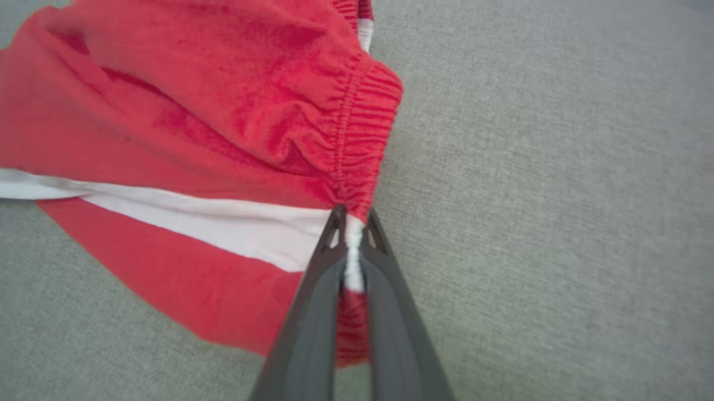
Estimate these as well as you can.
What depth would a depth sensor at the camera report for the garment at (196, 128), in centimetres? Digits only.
11.6
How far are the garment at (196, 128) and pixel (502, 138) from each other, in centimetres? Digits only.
14.6
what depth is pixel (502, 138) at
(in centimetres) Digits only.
14.0
